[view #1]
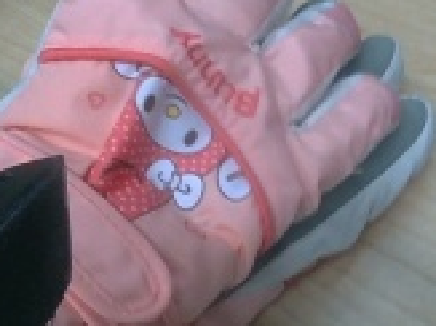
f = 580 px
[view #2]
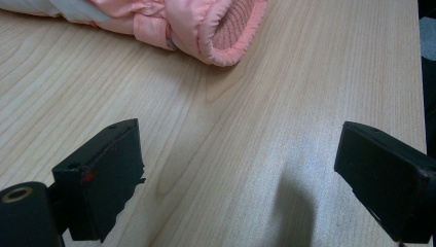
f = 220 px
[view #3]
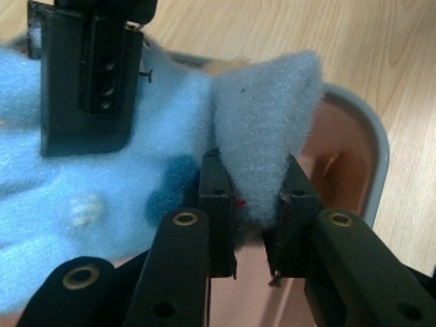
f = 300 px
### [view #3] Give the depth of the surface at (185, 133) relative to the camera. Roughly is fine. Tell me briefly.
The surface at (185, 133) sits about 11 cm away.

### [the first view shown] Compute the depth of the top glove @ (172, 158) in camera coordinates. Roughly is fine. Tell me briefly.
It's 16 cm away.

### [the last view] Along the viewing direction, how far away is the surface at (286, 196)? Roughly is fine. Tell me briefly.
Its depth is about 8 cm.

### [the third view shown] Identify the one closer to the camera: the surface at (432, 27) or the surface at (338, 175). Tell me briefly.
The surface at (338, 175) is closest.

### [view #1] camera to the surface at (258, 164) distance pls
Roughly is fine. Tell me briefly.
Close to 17 cm.

